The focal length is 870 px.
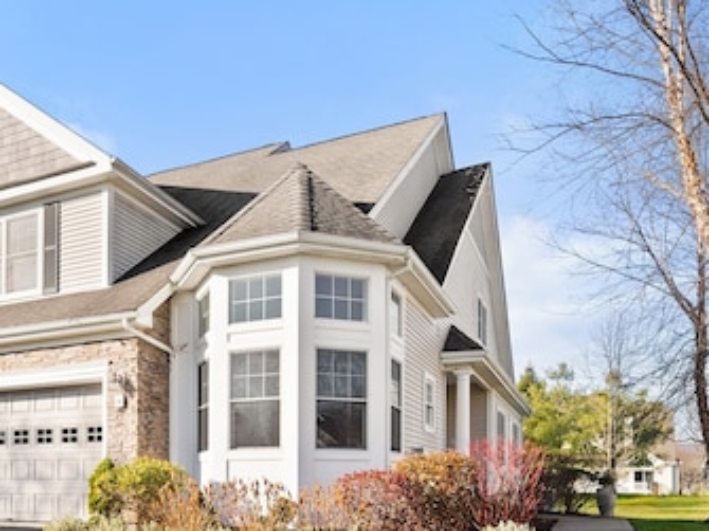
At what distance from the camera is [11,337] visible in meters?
13.7

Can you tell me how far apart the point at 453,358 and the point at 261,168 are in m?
5.70

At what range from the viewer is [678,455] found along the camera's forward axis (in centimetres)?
8219

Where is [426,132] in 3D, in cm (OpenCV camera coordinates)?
(147, -280, 1907)

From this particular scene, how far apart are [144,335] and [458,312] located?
788 centimetres

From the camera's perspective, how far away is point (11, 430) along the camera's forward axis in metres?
14.0

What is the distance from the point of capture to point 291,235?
11738 mm

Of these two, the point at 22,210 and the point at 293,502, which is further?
the point at 22,210

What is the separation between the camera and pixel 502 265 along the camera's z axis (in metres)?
25.0

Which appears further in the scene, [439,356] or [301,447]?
[439,356]

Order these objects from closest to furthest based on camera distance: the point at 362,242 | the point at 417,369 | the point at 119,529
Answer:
1. the point at 119,529
2. the point at 362,242
3. the point at 417,369

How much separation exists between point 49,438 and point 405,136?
32.1ft

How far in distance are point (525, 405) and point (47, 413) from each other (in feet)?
53.8

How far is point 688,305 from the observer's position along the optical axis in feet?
71.5

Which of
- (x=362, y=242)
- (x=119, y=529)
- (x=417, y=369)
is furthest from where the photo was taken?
(x=417, y=369)

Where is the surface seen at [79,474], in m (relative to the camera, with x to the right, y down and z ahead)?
(-4.33, 3.31, 13.26)

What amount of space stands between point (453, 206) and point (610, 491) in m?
7.88

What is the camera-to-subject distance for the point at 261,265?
12217mm

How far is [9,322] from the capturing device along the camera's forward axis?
1392 cm

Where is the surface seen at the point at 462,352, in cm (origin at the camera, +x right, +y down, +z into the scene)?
(200, 166, 1691)

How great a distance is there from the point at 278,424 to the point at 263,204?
3358 millimetres

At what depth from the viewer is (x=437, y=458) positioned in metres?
10.5

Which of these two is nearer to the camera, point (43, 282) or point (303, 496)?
point (303, 496)
